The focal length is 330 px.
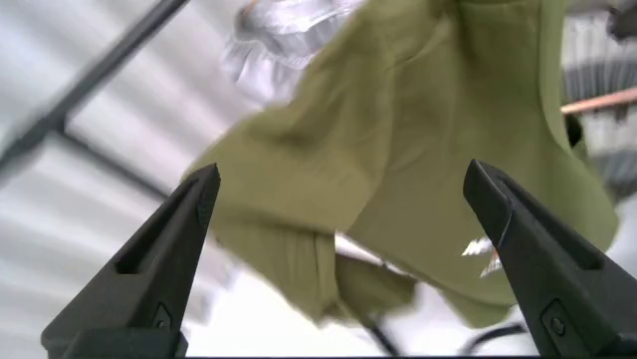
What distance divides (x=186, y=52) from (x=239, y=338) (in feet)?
4.064

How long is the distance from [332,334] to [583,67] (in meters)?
1.234

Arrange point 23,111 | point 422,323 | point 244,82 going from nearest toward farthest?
point 244,82 → point 23,111 → point 422,323

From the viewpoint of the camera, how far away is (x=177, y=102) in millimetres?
1129

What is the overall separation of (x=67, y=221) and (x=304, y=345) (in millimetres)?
992

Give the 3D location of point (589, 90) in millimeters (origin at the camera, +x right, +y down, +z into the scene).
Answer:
(885, -294, 1038)

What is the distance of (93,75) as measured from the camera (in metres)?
0.439

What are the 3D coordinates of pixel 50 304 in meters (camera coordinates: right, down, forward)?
(-0.984, 0.456, 1.167)

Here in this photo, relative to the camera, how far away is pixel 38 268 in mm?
1096

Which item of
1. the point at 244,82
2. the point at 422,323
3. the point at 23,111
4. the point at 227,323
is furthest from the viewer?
the point at 227,323

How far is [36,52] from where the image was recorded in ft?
2.820

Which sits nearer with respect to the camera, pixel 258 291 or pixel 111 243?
pixel 111 243

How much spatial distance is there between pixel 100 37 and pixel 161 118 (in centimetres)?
29.4

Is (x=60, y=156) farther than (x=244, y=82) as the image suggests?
Yes

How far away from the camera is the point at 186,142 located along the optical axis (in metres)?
1.211

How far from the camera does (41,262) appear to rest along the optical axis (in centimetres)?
109.7

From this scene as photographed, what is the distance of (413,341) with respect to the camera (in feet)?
3.641

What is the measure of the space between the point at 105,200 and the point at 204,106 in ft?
1.625

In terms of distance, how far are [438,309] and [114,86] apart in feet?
4.260

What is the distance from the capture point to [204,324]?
161.7 cm

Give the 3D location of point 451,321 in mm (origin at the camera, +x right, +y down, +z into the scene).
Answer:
(449, 474, 1076)

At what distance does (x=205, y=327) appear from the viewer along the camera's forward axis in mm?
1623

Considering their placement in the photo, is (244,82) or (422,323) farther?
(422,323)
